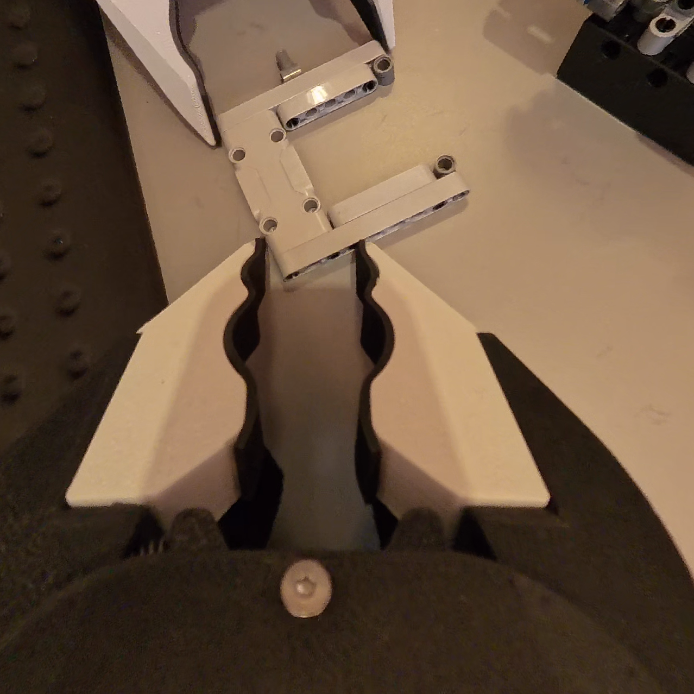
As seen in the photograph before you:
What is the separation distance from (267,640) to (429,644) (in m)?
0.017

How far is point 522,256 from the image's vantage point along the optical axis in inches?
5.86

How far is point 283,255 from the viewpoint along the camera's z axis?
5.87 inches

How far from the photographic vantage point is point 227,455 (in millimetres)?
70

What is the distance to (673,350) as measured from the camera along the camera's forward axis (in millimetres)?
142

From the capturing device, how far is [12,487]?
0.063 m

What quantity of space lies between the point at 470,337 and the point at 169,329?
0.064 meters

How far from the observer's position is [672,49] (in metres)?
0.126

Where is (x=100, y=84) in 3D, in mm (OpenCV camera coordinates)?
(-102, -109, 159)

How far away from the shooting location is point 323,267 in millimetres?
154

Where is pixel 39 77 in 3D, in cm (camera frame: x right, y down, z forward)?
(-12.2, -10.7, 15.0)

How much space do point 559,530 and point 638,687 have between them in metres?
0.018

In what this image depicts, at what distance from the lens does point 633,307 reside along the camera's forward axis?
0.144 metres

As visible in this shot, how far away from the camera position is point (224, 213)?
15.9 cm

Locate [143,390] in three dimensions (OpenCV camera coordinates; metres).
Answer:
(-0.037, 0.007, 0.078)

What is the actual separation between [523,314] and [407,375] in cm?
7.8
